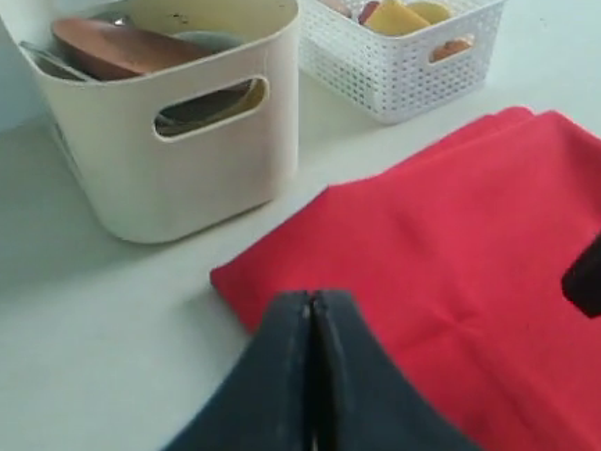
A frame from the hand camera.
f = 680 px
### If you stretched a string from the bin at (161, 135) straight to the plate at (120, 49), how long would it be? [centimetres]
8.4 centimeters.

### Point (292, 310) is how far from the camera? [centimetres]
10.8 centimeters.

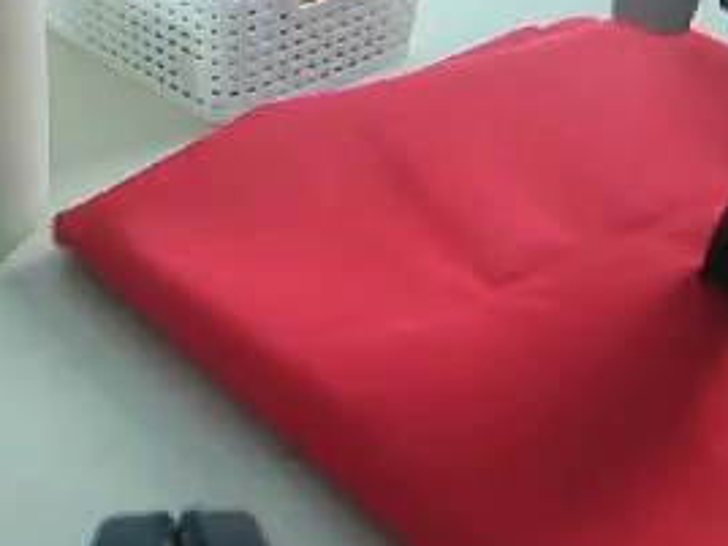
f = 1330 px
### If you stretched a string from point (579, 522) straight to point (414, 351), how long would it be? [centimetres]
8.6 centimeters.

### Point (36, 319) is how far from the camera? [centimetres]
48.2 centimeters.

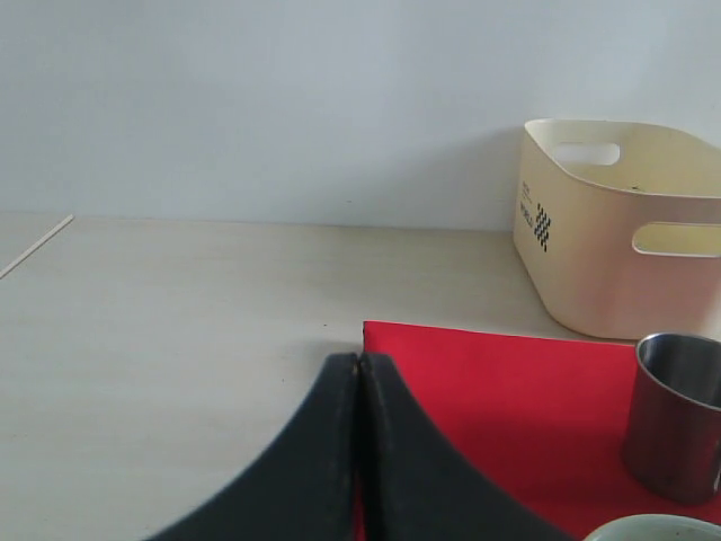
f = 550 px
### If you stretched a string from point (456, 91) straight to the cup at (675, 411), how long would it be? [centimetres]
41.8 centimeters.

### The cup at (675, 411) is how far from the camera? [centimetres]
31.5 centimeters.

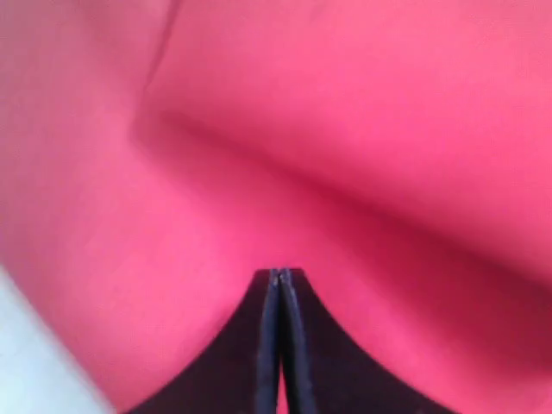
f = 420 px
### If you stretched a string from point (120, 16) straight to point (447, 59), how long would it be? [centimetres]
11.1 centimeters.

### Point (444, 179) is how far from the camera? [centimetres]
12.9 centimeters.

